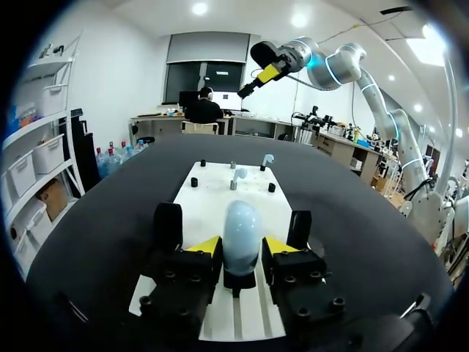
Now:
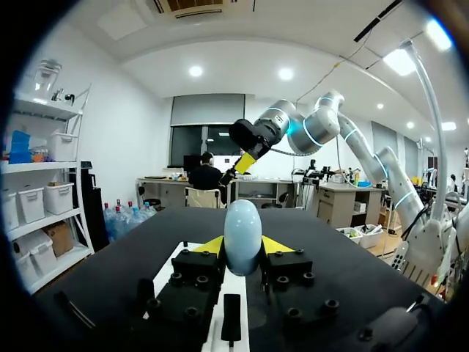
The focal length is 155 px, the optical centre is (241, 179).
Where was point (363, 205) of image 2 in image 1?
[359, 163]
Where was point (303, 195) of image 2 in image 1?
[301, 139]
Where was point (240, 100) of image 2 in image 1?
[244, 40]
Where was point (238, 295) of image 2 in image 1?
[307, 211]
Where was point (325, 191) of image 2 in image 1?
[325, 138]
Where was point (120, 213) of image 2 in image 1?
[113, 155]
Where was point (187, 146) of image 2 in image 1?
[183, 83]
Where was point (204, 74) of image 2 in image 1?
[209, 12]
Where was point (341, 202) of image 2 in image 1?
[340, 153]
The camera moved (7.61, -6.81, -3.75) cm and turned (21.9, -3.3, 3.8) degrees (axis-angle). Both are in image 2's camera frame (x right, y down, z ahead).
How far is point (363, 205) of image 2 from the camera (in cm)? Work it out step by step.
Same point in image 1: (359, 163)
Lens distortion: too large to triangulate
Estimated depth ~ 161.1 cm
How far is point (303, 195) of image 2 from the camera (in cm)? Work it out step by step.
Same point in image 1: (301, 139)
Lens distortion: small
Corrected for the turn = (301, 139) rotated by (-21.9, 3.3, -3.8) degrees = (309, 195)
Parallax in x = 309 - 303 = 6 px, too small to triangulate
Estimated depth ~ 245.3 cm
